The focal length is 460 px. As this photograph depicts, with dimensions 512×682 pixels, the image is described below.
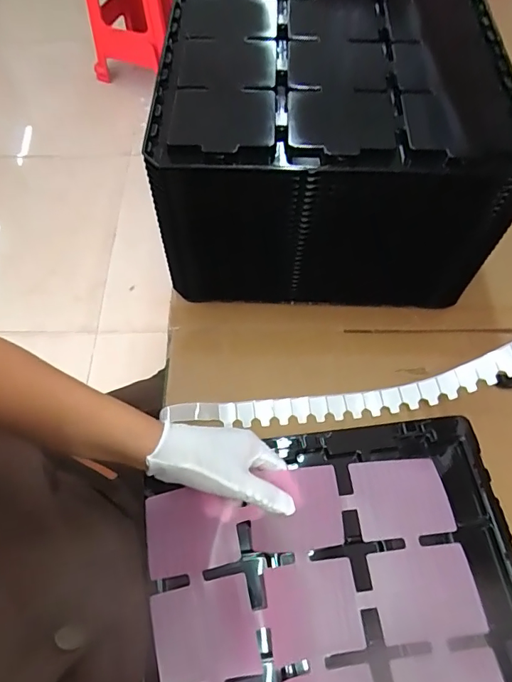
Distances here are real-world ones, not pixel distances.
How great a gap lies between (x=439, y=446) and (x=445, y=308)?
182mm

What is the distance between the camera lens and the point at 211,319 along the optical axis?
0.564m

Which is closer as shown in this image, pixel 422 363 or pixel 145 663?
pixel 145 663

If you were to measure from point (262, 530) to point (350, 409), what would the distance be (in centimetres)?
16.7

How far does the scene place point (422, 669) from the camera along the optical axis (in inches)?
14.83

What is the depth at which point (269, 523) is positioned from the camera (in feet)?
1.353

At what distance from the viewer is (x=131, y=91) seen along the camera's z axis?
78.58 inches

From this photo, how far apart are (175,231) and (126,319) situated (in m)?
1.022

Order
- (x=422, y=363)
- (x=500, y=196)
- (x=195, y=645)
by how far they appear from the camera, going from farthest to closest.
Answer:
(x=422, y=363), (x=500, y=196), (x=195, y=645)

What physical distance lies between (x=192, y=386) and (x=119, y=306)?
1031mm

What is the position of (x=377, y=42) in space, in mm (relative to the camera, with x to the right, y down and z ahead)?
(126, -311, 492)

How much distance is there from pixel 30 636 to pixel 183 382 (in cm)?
30.0

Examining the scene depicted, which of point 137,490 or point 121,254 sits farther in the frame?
point 121,254

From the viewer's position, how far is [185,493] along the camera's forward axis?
42.9 cm

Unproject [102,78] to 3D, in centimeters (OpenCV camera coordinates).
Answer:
(-66.5, -113.4, 201.7)

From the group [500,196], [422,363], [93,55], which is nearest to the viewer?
[500,196]

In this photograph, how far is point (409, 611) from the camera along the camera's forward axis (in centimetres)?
39.8

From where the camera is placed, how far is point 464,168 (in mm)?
401

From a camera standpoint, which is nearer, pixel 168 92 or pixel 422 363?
pixel 168 92

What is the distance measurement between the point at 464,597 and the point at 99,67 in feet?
7.473

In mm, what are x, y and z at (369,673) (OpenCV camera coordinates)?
(94, 277, 376)

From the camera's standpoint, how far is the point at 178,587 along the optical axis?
1.302 ft

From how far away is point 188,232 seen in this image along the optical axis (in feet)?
1.596
